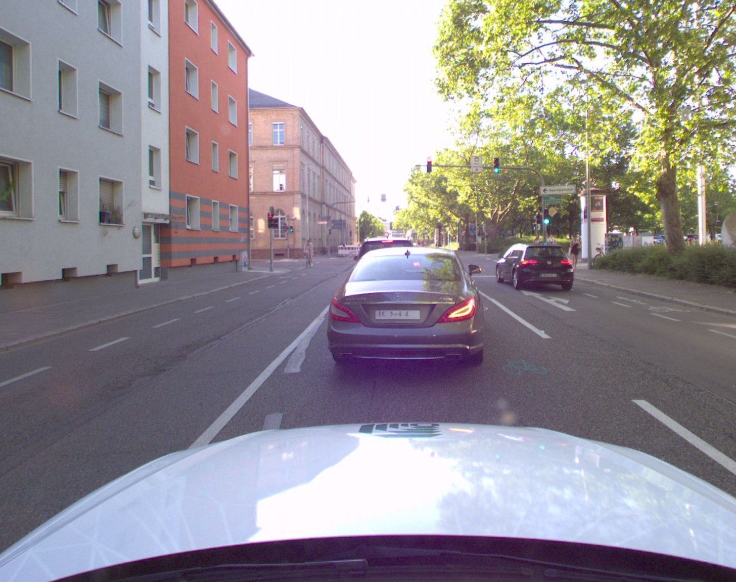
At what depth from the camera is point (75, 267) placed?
13307mm

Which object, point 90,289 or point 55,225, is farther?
point 90,289

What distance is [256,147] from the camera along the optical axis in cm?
4402

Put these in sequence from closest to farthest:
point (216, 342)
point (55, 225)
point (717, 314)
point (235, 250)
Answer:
point (216, 342), point (717, 314), point (55, 225), point (235, 250)

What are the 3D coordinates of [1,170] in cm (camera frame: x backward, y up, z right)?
(-1151, 278, -842)

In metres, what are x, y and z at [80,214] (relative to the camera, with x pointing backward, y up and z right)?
(-13.39, 2.06, -7.66)

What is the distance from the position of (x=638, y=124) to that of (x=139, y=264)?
17177 millimetres

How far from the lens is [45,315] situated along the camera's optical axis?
441 inches

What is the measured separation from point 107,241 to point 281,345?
972 cm

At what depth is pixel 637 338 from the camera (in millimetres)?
7472

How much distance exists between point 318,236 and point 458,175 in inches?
659

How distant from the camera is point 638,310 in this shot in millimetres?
10293

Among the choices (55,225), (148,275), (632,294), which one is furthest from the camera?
(148,275)

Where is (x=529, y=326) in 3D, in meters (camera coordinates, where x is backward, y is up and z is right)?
(-8.48, -0.58, 2.81)

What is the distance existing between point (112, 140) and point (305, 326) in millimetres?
9852

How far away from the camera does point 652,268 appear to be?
1677 cm

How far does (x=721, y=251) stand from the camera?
13.1 meters

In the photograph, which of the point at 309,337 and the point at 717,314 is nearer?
the point at 309,337

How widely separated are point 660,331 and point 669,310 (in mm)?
2883

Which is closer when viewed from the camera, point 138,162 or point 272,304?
point 272,304

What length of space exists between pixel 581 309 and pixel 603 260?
1198 cm

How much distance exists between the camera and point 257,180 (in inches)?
1751

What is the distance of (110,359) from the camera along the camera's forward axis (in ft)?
23.9
